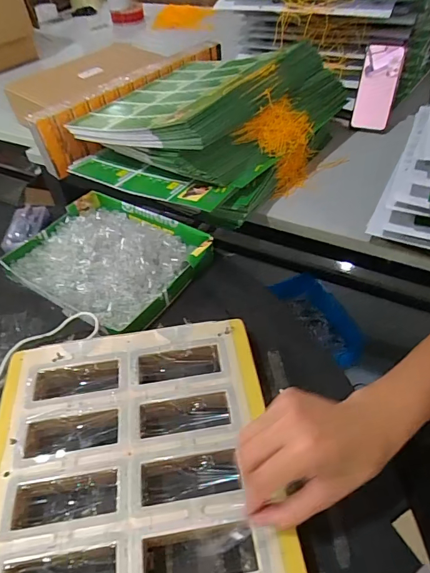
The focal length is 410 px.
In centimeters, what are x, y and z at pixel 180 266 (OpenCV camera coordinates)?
(-5.0, -2.9, 60.6)

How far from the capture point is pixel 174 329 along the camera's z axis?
0.50 m

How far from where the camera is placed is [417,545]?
37.1 centimetres

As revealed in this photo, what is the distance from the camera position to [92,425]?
0.42m

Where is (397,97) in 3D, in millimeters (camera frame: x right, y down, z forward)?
(379, -391, 853)

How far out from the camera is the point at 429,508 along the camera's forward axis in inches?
15.33

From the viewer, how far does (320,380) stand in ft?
1.61

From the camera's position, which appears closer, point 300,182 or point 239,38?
point 300,182

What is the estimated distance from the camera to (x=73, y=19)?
1.70 metres

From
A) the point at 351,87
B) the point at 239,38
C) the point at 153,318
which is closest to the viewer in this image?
the point at 153,318

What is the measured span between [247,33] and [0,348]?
2.822 ft

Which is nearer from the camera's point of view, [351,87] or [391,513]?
[391,513]

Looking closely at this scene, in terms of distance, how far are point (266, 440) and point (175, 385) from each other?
0.17 m

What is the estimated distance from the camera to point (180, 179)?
694 mm

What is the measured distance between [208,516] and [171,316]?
25.1cm

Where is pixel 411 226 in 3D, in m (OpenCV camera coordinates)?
(0.276, -0.085, 0.579)

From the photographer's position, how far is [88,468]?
1.287ft

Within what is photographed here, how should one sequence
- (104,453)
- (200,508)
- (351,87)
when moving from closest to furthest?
1. (200,508)
2. (104,453)
3. (351,87)

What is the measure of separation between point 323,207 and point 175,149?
0.27 m

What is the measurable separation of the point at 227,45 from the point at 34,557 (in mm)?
1034

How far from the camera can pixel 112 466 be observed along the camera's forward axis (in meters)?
0.39

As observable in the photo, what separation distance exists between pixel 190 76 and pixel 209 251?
44.5 cm
